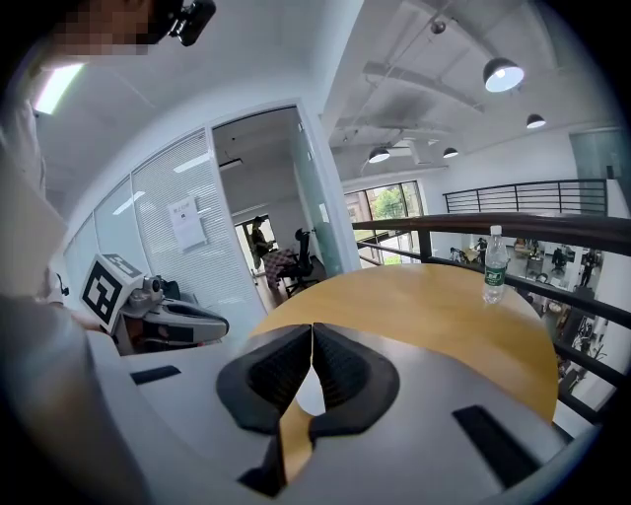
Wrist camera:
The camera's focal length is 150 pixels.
Please report the distance between the lens and the point at <425, 139>.
A) 2.86 m
B) 0.75 m
C) 1.46 m
A
Which of the two, the point at <226, 326> or the point at <238, 334>, is further from the camera?
A) the point at <238, 334>
B) the point at <226, 326>
A
Give the depth of the point at <294, 130> relative to the camera.
A) 0.72 m
B) 0.34 m
C) 1.51 m
D) 3.18 m
C
which one closer to camera, the point at <343, 149> or the point at <437, 244>?
A) the point at <437, 244>
B) the point at <343, 149>
B
What's the z-distance of the point at <198, 185> from the camera?
A) 1.12 m
B) 0.44 m
C) 0.70 m
D) 0.27 m
A
